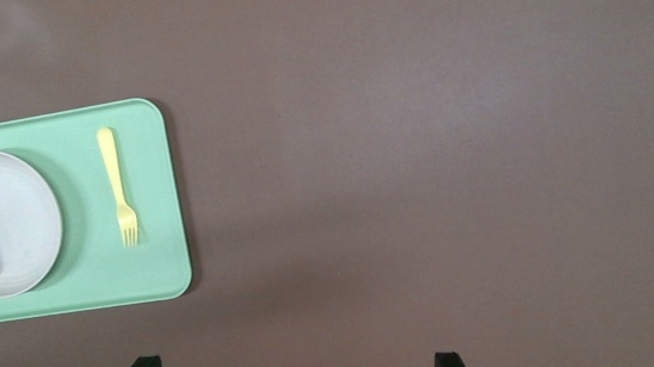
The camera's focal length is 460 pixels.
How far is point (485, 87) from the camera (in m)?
0.56
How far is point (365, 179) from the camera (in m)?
0.58
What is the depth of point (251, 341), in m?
0.61
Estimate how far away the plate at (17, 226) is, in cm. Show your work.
True size ≈ 19.4 cm
Edge pixels: (4, 153), (4, 297)
Apparent size = 297 - 153 = 144 px
Distance from the camera = focal length · true size / apparent size = 460 · 19.4 / 144 = 62.0 cm
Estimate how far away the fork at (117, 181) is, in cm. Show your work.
True size ≈ 16.0 cm
Edge pixels: (104, 128), (133, 246)
Apparent size = √((133 - 104)² + (246 - 128)²) = 122 px
Distance from the camera = focal length · true size / apparent size = 460 · 16.0 / 122 = 60.3 cm
